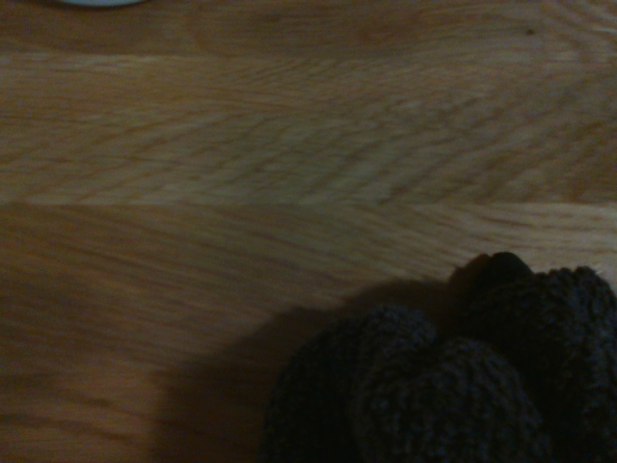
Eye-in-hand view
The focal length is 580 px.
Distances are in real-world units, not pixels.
Distance, the spot at x=130, y=114 to the spot at x=34, y=129?
Answer:
3.1 cm
Give me the depth of the spot at x=130, y=114.
Answer:
19.5 cm
How much is the distance from the spot at x=420, y=220 to the spot at x=507, y=205?
Answer:
3.0 cm
Kindly provide the distance between the spot at x=558, y=174 and the spot at x=150, y=208.
Answer:
13.8 cm
What's the distance from my viewpoint to the spot at x=150, y=208?
Answer:
18.9 cm
From where this photo was taken, how far away is the spot at x=142, y=59?
Answer:
19.9 cm
